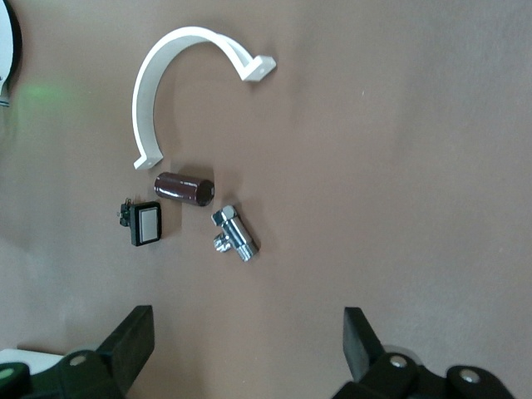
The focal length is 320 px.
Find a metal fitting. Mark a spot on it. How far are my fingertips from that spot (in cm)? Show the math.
Where the fingertips would meet: at (248, 324), depth ≈ 16.4 cm
Metal fitting: at (235, 237), depth ≈ 32.6 cm
Ahead = object depth − fingertip depth = 32.6 − 16.4 = 16.2 cm
Right of the fingertips ≈ -2.3 cm
Down from the fingertips ≈ -2.8 cm
Total distance = √(ahead² + right² + down²) = √(16.2² + (-2.3)² + (-2.8)²) = 16.6 cm
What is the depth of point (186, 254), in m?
0.389
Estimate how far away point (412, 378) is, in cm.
9.7
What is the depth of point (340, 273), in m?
0.296
